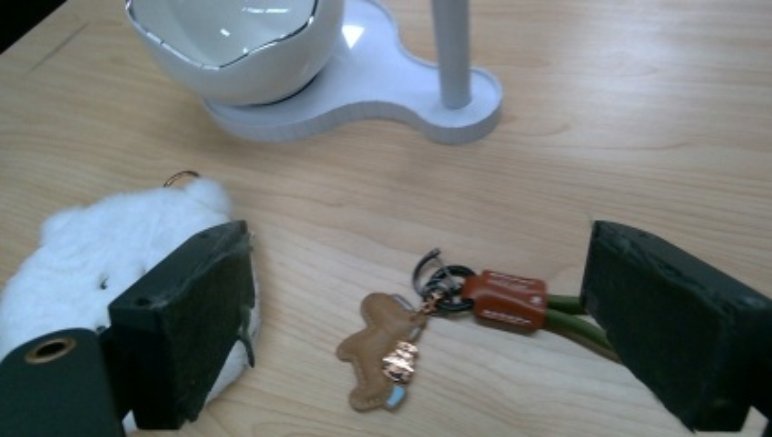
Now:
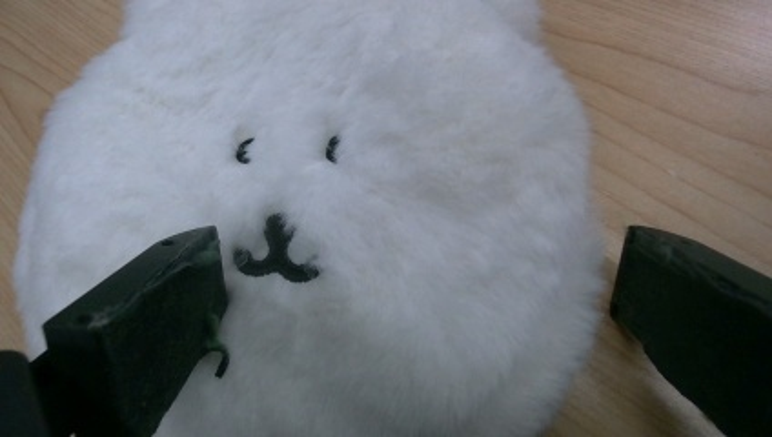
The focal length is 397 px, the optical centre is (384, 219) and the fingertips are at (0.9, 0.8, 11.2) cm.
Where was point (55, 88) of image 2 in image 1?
[6, 278]
